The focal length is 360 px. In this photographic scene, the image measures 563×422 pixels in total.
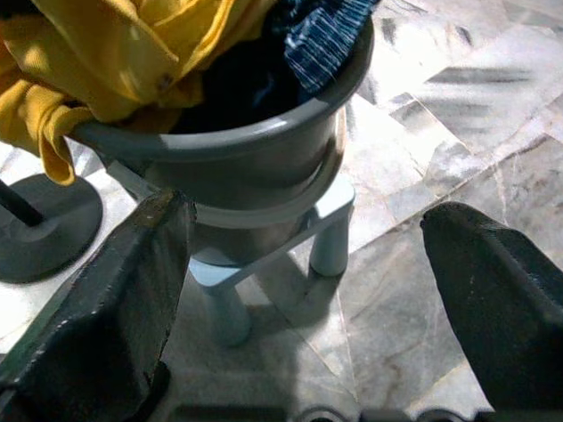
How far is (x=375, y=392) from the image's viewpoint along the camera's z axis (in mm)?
638

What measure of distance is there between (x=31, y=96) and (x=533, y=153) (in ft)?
3.421

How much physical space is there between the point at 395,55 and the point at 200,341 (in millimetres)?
960

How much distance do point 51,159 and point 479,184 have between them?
0.879m

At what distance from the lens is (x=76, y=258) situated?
784mm

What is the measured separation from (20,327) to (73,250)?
17.1cm

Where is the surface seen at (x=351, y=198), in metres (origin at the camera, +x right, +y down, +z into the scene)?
(0.108, -0.018, 0.559)

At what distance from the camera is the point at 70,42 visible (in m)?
0.203

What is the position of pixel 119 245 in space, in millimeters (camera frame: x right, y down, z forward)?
(-31, 7, 70)

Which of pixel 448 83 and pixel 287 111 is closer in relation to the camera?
pixel 287 111

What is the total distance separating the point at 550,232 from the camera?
799 millimetres

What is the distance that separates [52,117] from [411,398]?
672 mm

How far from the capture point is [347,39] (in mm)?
243

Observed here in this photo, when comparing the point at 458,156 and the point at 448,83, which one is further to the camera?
the point at 448,83

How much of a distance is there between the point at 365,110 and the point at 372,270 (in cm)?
45.6

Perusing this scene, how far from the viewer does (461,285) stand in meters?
0.085

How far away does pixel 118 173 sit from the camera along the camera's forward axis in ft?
0.857

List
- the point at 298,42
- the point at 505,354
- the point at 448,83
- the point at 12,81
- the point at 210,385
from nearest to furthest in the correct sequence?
1. the point at 505,354
2. the point at 298,42
3. the point at 12,81
4. the point at 210,385
5. the point at 448,83

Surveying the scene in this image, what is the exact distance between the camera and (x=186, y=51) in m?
0.233

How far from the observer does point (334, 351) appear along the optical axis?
0.673m

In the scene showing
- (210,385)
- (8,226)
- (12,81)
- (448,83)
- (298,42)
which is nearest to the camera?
(298,42)

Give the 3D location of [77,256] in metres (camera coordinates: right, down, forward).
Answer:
(-0.445, 0.100, 0.784)

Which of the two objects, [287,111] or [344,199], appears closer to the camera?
[287,111]
